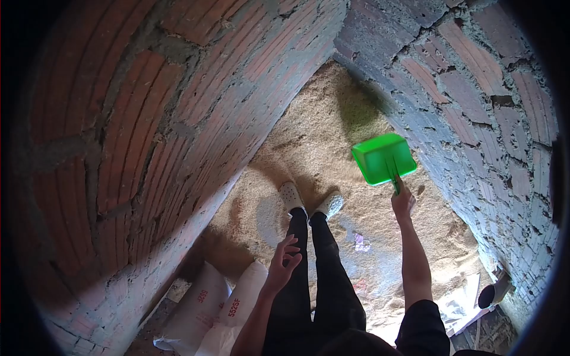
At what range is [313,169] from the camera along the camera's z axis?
3.433ft

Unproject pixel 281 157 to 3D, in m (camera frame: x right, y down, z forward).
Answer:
(-0.026, -0.132, 0.979)

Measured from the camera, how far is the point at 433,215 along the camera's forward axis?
1.077m

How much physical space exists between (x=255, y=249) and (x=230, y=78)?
1.322m

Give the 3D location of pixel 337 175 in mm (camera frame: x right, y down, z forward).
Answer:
(301, -38, 1046)

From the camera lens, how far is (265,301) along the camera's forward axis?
403 mm

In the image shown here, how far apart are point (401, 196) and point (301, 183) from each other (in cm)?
67.6

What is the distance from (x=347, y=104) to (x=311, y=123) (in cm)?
19.6

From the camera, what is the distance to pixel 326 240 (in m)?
0.852

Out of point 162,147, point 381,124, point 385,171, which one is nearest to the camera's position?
point 162,147

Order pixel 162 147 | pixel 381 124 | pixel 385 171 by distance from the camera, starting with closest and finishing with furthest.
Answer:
1. pixel 162 147
2. pixel 385 171
3. pixel 381 124

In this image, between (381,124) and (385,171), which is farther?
(381,124)

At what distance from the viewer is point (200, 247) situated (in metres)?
1.430

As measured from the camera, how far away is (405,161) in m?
0.596

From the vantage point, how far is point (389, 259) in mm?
1261

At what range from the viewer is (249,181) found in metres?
1.134

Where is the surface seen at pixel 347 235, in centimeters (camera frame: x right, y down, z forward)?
(44.6, 38.3, 122.7)

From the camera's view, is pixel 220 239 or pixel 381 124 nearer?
pixel 381 124

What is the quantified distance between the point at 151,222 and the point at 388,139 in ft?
2.568

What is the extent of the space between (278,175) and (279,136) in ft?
1.010

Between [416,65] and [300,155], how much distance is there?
0.712 m

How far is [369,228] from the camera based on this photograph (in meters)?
1.197
